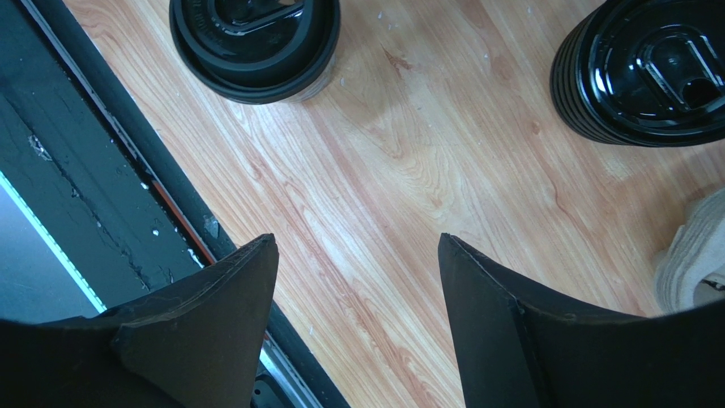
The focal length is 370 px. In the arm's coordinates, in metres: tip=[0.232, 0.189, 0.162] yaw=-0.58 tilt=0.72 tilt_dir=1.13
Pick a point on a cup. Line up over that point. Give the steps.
Cup: at (254, 42)
Going straight down, the gripper lands at: (381, 191)
Offset right in the image ≈ -0.054 m
Offset up in the image ≈ 0.089 m
Image right, in the arm's axes = (cos(yaw), sin(yaw)) = (cos(-0.58), sin(-0.58)) = (0.836, -0.548)
Image up, in the arm's axes = (-sin(yaw), cos(yaw)) = (0.548, 0.836)
Move = offset right × image right + offset up × image up = -0.054 × (0.836, -0.548) + 0.089 × (0.548, 0.836) = (0.004, 0.104) m
Goal = tip + move = (0.232, 0.189) + (0.004, 0.104) = (0.236, 0.293) m
Length of the move = √(0.004² + 0.104²) = 0.104 m
Lined up to begin with (within 0.02 m)? 0.104 ≥ 0.02, so no
